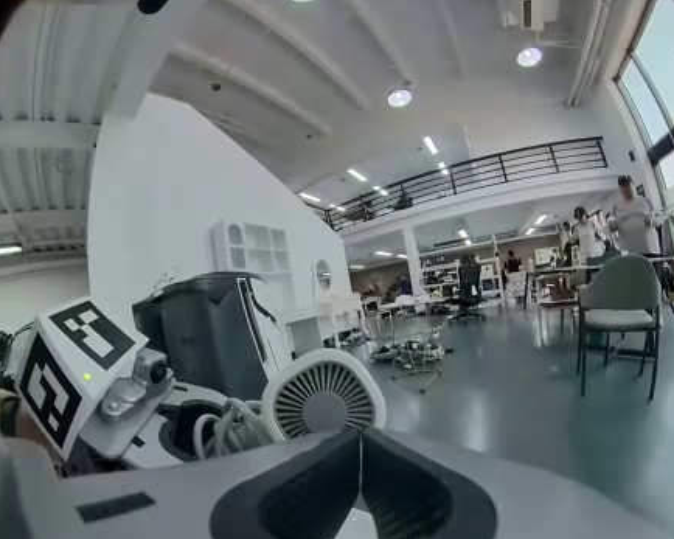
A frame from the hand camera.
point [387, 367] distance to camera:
2.12m
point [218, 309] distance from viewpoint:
1.25m
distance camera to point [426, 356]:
1.98m
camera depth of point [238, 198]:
3.05m
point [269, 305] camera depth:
1.62m
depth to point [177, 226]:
2.30m
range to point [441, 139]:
6.66m
